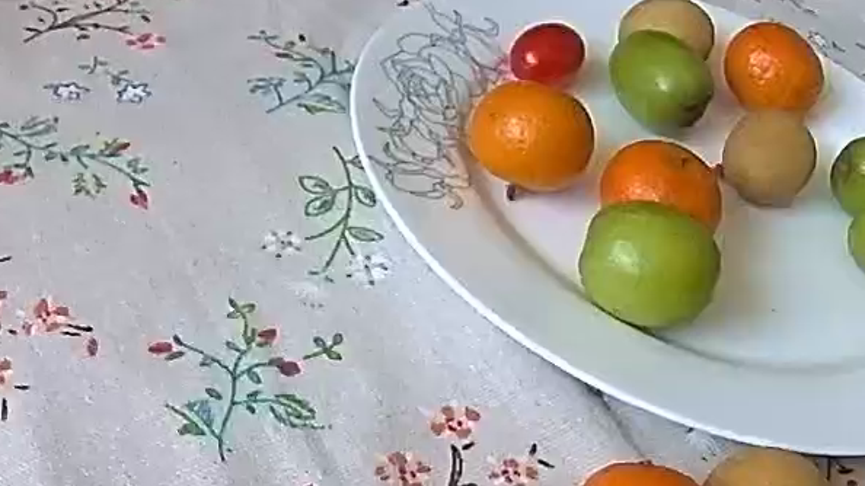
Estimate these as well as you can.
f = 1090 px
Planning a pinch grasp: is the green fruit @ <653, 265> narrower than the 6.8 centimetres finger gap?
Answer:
yep
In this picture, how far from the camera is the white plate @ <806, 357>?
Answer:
Close to 25.8 centimetres.
